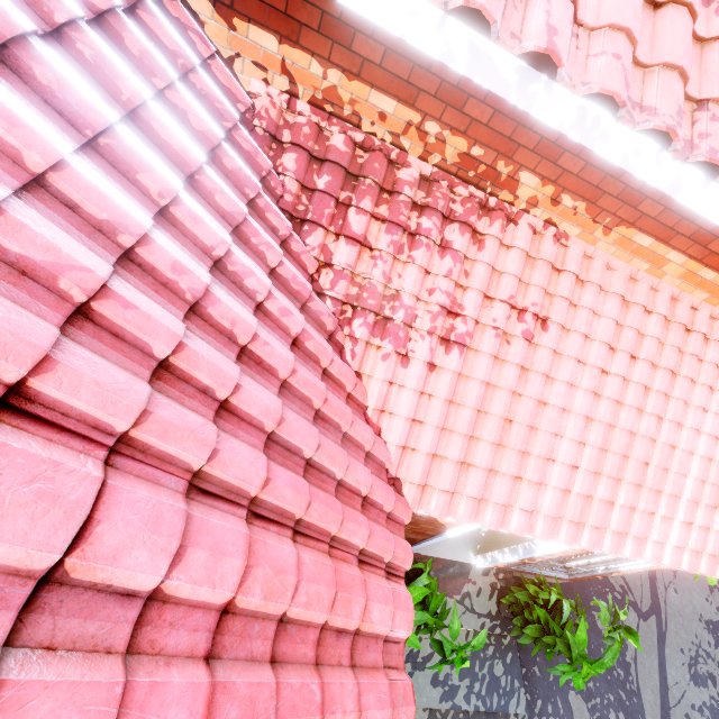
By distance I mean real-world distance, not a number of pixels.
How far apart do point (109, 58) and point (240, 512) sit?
242 centimetres

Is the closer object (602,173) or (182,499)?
(182,499)

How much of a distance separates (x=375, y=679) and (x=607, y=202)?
4.44 meters

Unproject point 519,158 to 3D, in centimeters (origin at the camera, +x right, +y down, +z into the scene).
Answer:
(145, -181, 325)

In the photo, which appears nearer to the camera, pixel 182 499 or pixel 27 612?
pixel 27 612

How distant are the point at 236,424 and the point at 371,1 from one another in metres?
2.56

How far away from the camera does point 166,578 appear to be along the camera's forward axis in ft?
4.66

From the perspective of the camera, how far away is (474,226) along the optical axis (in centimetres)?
353

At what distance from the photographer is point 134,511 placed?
53.6 inches

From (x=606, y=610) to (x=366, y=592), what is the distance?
16.4 ft

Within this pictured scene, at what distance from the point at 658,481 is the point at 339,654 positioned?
4.23 m

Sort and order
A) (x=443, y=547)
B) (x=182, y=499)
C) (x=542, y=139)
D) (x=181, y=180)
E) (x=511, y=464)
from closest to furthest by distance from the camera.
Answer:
(x=182, y=499), (x=181, y=180), (x=542, y=139), (x=511, y=464), (x=443, y=547)

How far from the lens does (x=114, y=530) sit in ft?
4.21

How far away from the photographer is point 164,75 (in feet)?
7.07

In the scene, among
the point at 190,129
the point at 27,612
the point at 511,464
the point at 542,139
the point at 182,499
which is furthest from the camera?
the point at 511,464

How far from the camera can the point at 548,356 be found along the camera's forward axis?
378 cm

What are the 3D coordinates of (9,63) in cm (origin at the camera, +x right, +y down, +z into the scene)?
(-144, -122, 148)

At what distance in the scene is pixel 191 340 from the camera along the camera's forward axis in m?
1.81

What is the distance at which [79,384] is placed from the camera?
132cm

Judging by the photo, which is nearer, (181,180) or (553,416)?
(181,180)

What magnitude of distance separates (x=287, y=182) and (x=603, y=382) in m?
3.93

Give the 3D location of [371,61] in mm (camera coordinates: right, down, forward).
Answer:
(92, -2319, 2795)

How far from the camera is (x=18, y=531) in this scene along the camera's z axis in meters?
1.08
